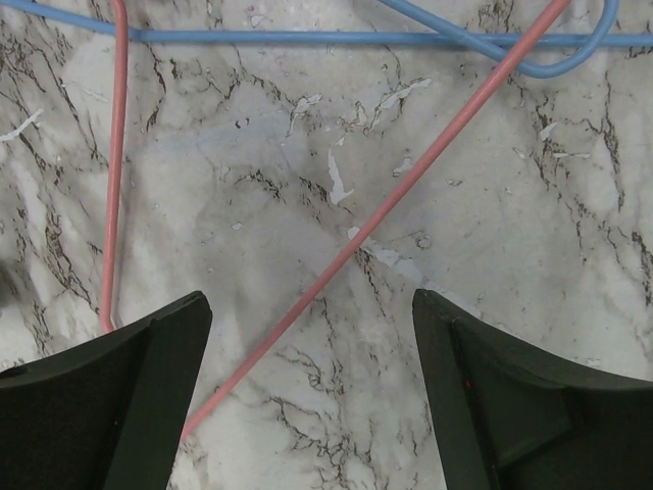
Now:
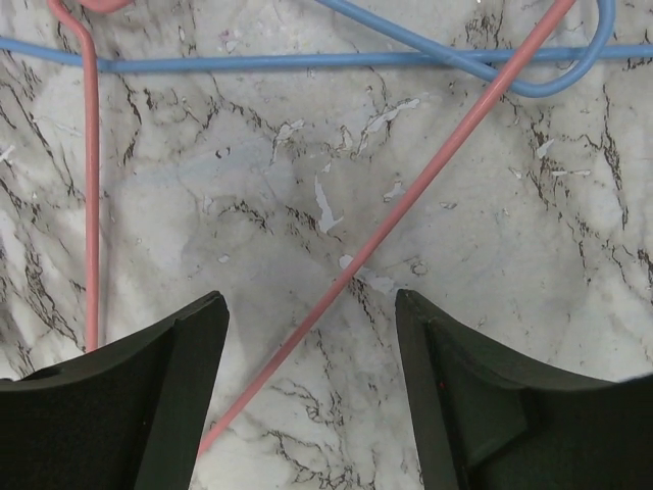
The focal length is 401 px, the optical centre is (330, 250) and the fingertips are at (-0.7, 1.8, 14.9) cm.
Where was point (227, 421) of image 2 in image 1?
[229, 386]
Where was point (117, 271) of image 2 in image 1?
[134, 234]
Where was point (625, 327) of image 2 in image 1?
[617, 306]
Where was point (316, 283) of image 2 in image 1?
[324, 253]
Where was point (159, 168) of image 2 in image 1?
[180, 136]
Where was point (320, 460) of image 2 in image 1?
[319, 428]
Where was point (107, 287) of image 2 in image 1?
[123, 250]
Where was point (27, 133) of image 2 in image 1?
[55, 97]
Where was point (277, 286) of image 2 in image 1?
[286, 254]
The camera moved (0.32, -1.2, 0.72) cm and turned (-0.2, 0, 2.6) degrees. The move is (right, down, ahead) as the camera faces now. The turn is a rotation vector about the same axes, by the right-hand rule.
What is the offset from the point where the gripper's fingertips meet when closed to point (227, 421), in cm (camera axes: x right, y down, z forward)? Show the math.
In image 1: (229, 386)
Lens distortion: small
Without the rotation = (229, 386) rotated by (0.2, 0, -2.6) degrees = (235, 389)
Shift in y = 389 - 421 = -32 px
Pixels from centre = 389 - 250 = 139 px
Depth = (focal length · move down - pixels from centre · move ahead) / shift = (401 · (-1.2) - 139 · 0.72) / (-32) = (-481.2 - 100.08) / (-32) = -581.28 / (-32) = 18.2 cm
Right of the camera = (x - centre x) · depth / focal length = (227 - 330) · 18.2 / 401 = -4.7 cm
Down from the camera = (y - centre y) · depth / focal length = (421 - 250) · 18.2 / 401 = 7.8 cm
From the fingertips = (right, down, depth) - fingertips = (-4.7, 7.8, 18.2) - (-0.7, 1.8, 14.9) = (-4.0, 6.0, 3.3) cm
Would the fingertips close on that exact spot? no
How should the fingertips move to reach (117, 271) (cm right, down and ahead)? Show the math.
In image 1: (134, 234)
Lens distortion: small
Without the rotation = (134, 234) rotated by (0.2, 0, -2.6) degrees = (133, 242)
Shift in y = 242 - 271 = -29 px
Pixels from centre = 242 - 250 = -8 px
Depth = (focal length · move down - pixels from centre · move ahead) / shift = (401 · (-1.2) - (-8) · 0.72) / (-29) = (-481.2 - (-5.76)) / (-29) = -475.44 / (-29) = 16.4 cm
Right of the camera = (x - centre x) · depth / focal length = (117 - 330) · 16.4 / 401 = -8.7 cm
Down from the camera = (y - centre y) · depth / focal length = (271 - 250) · 16.4 / 401 = 0.9 cm
From the fingertips = (right, down, depth) - fingertips = (-8.7, 0.9, 16.4) - (-0.7, 1.8, 14.9) = (-8.0, -0.9, 1.5) cm
Would the fingertips close on that exact spot? no
